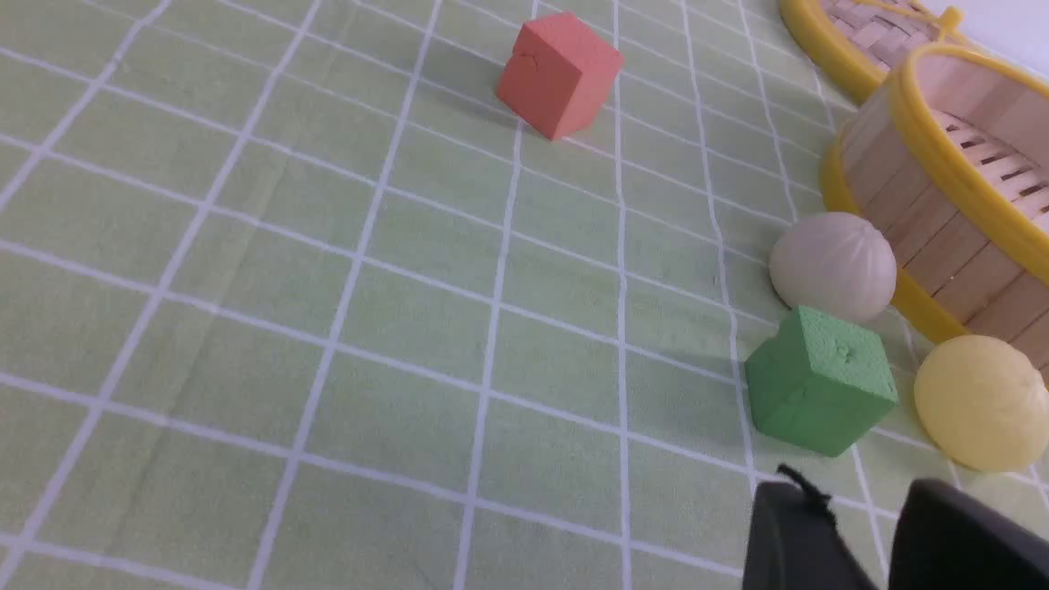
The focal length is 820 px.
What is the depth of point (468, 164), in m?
0.317
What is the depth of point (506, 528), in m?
0.218
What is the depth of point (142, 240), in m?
0.232
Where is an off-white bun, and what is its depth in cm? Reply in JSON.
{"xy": [832, 265], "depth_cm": 33.0}
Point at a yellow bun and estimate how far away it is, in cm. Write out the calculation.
Pixel: (984, 401)
Opposite edges: (940, 449), (1029, 360)
Span in the image = sqrt((1029 - 940)**2 + (449 - 360)**2) = 126 px
Real span ~ 4.7 cm
Distance from the camera = focal length * real span / span in the image = 820 * 4.7 / 126 = 30.6 cm
